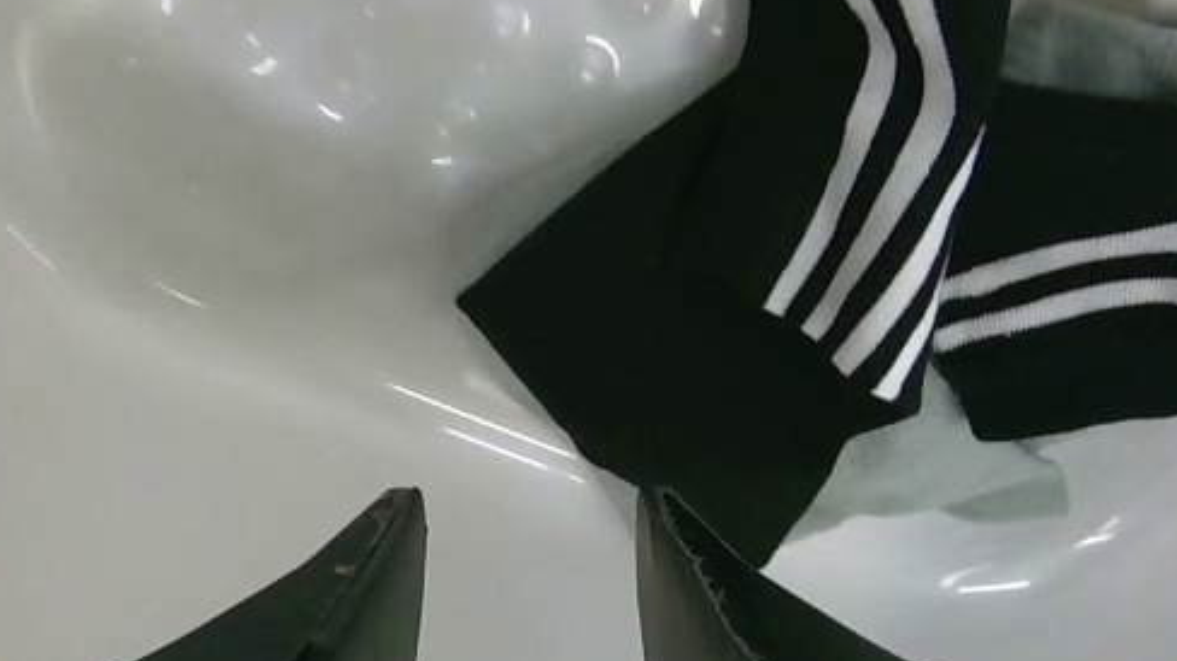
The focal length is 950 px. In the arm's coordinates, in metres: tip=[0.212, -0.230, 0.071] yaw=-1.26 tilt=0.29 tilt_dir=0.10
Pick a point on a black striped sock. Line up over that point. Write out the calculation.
Black striped sock: pixel (703, 290)
Going straight down, the gripper lands at: (519, 401)
Error right in the image: about 0.031 m
Error up in the image: about 0.022 m
Image right, in the arm's axes = (cos(yaw), sin(yaw)) = (cos(-1.26), sin(-1.26)) = (0.306, -0.952)
Image up, in the arm's axes = (-sin(yaw), cos(yaw)) = (0.952, 0.306)
Move = error right * image right + error up * image up = 0.031 * (0.306, -0.952) + 0.022 * (0.952, 0.306) = (0.030, -0.023) m
Goal = tip + move = (0.212, -0.230) + (0.030, -0.023) = (0.242, -0.253) m
Length of the move = sqrt(0.030^2 + (-0.023)^2) = 0.038 m
Already lined up (within 0.02 m)? 0.038 >= 0.02, so no
